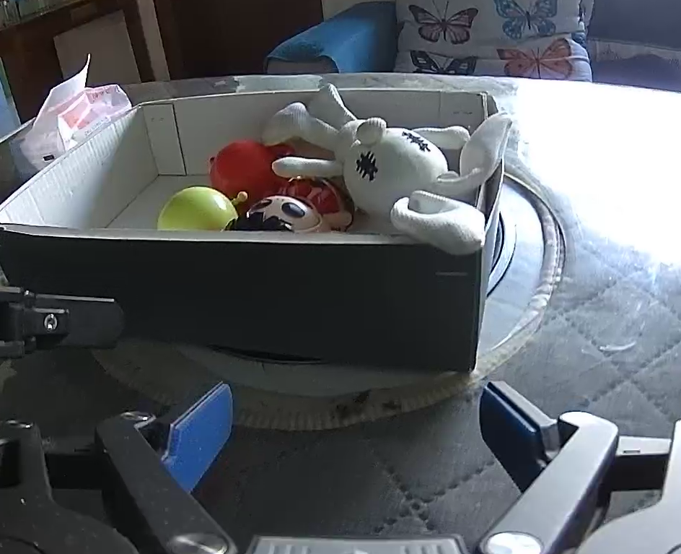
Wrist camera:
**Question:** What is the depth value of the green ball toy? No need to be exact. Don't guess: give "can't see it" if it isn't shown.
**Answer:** approx. 298mm

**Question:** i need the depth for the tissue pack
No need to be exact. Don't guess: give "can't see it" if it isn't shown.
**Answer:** approx. 487mm

